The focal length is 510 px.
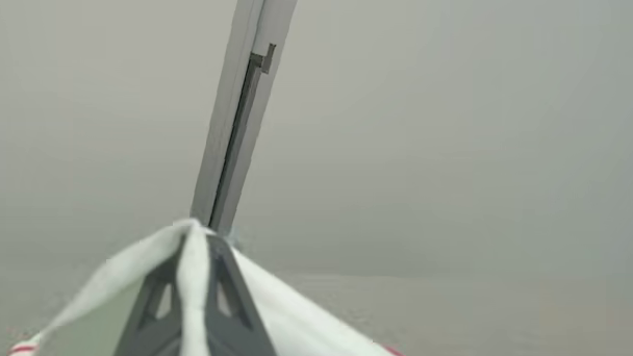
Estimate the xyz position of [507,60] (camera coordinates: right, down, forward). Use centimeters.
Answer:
(24.3, -15.1, 74.0)

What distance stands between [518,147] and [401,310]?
486 mm

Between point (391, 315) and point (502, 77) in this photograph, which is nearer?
point (391, 315)

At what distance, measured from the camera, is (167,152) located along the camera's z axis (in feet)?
1.950

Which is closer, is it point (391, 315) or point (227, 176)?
point (391, 315)

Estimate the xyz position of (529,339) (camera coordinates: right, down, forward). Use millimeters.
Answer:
(163, 128, 427)

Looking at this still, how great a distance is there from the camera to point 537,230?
3.002ft

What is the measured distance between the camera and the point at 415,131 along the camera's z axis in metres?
0.732

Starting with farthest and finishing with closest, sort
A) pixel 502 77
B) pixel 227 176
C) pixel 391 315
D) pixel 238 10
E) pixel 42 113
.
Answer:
pixel 502 77 > pixel 227 176 > pixel 238 10 > pixel 42 113 > pixel 391 315

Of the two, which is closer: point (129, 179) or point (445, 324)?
point (445, 324)

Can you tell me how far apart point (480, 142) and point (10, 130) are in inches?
24.44

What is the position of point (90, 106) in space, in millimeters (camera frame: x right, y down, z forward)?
(-248, -81, 533)

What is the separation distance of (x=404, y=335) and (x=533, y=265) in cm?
65.7

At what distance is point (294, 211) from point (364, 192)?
0.105 m

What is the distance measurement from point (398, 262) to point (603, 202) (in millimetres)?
370

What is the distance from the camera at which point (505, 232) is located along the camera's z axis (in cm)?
88.9

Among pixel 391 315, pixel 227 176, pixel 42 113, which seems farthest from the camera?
pixel 227 176

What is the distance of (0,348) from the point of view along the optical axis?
0.767ft

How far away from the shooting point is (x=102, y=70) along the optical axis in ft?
1.720

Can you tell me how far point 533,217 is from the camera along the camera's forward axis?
0.895 meters

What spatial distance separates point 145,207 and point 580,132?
0.651m

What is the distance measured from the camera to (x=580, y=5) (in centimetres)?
74.8

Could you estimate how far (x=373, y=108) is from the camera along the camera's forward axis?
68.9 cm
